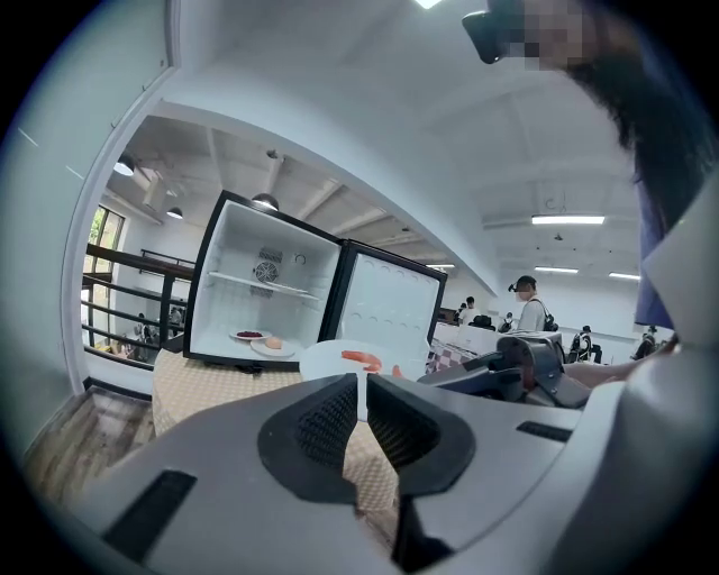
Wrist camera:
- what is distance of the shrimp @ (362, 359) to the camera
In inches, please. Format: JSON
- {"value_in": 8.4}
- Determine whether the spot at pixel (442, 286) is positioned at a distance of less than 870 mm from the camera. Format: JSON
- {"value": true}
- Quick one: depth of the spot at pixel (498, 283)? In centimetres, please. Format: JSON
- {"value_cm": 474.4}
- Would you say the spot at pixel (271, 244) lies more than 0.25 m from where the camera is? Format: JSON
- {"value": true}
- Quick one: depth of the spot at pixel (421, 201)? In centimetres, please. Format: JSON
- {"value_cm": 210.5}
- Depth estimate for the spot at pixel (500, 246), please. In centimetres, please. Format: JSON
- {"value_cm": 399.1}
